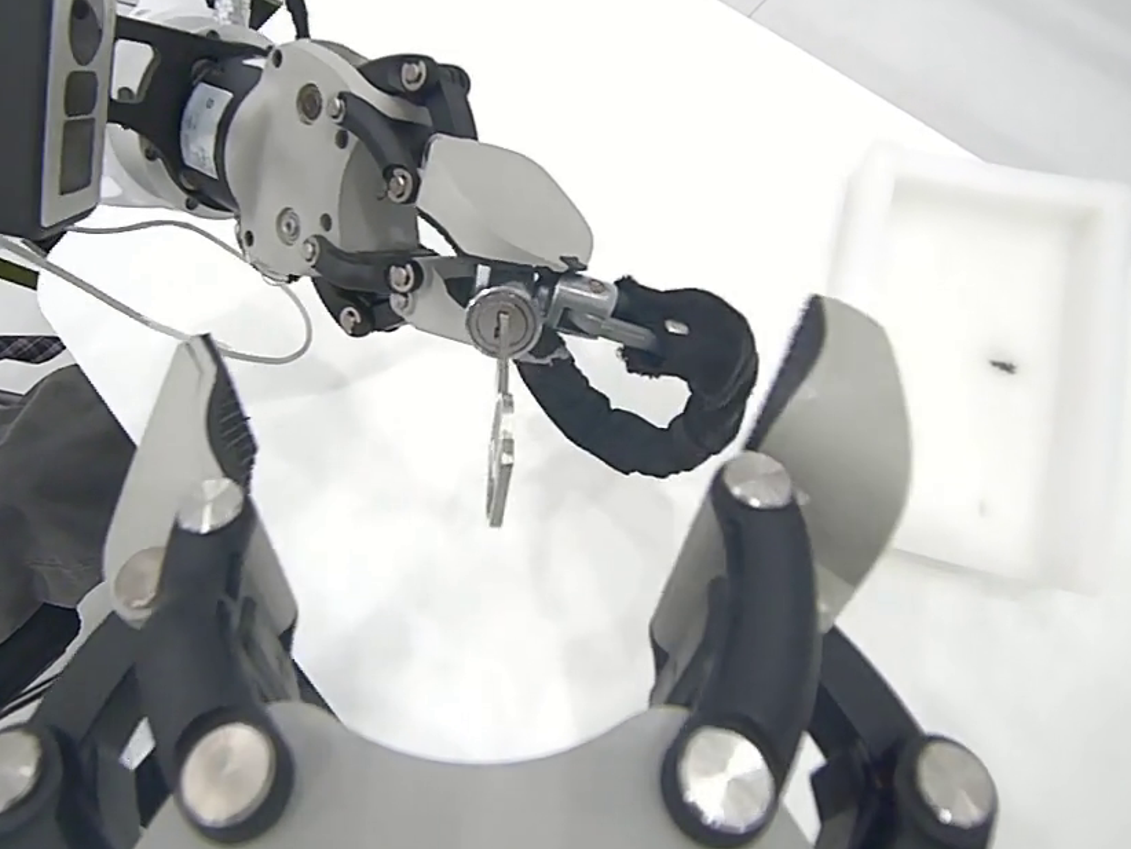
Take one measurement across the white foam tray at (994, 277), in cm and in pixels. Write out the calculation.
True size ≈ 25.4 cm
Edge pixels: (957, 564), (992, 165)
Apparent size = √((992 − 957)² + (564 − 165)²) = 401 px
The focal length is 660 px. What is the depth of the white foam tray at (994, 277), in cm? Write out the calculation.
Depth = focal length × true size ÷ apparent size = 660 × 25.4 ÷ 401 = 41.8 cm
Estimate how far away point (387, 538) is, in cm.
48.7
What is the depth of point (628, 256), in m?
0.50
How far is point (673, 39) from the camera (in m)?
0.52
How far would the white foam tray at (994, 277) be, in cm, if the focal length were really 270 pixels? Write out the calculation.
Depth = focal length × true size ÷ apparent size = 270 × 25.4 ÷ 401 = 17.1 cm
